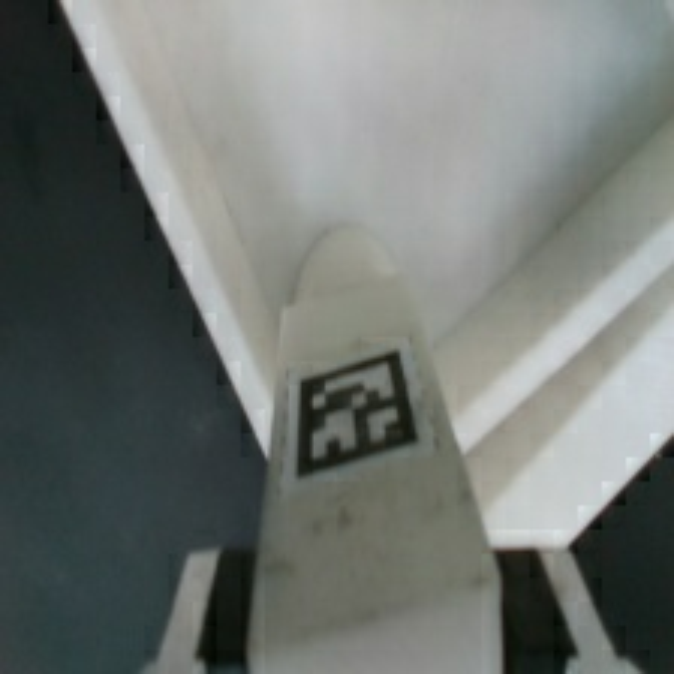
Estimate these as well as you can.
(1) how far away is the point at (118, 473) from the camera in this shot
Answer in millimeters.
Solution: The depth is 154 mm.
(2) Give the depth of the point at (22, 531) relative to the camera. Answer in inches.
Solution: That's 6.2 in.
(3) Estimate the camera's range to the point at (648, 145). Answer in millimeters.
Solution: Looks like 134 mm.
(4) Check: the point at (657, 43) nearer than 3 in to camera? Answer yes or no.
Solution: no
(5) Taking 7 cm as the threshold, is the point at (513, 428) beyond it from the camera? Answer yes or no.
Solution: yes
